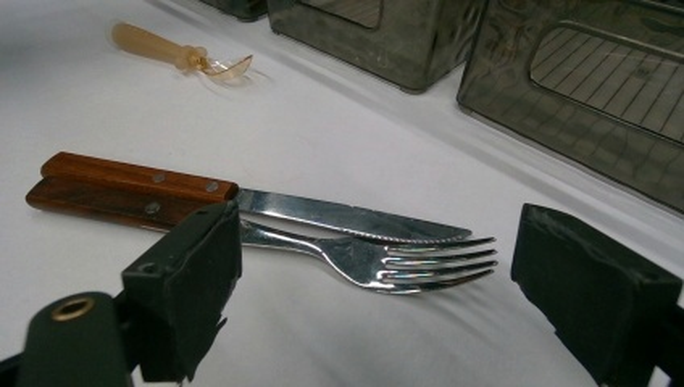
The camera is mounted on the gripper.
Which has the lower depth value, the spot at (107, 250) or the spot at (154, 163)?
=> The spot at (107, 250)
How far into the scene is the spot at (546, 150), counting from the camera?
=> 188 millimeters
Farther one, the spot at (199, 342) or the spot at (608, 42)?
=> The spot at (608, 42)
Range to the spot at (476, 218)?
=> 159 millimeters
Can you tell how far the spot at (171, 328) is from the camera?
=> 63 millimeters
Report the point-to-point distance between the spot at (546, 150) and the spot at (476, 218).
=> 67 millimeters
